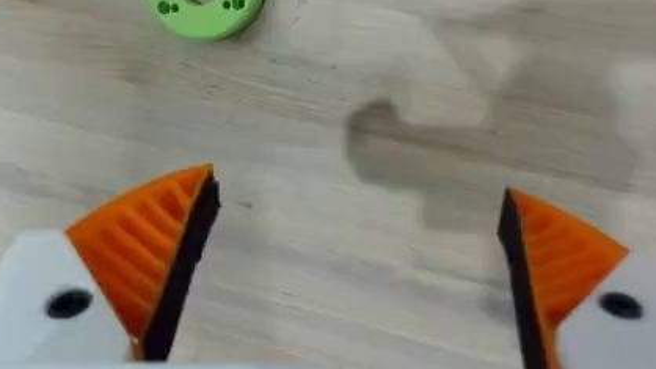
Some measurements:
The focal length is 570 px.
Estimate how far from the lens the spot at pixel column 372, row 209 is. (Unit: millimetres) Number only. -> 435
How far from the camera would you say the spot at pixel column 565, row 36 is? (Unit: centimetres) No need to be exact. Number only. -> 38
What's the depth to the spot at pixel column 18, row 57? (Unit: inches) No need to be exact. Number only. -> 19
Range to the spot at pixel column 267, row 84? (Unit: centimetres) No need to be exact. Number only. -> 43
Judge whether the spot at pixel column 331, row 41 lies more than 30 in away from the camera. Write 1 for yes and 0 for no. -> 0
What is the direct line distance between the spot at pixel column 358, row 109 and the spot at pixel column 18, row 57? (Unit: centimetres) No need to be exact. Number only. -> 29
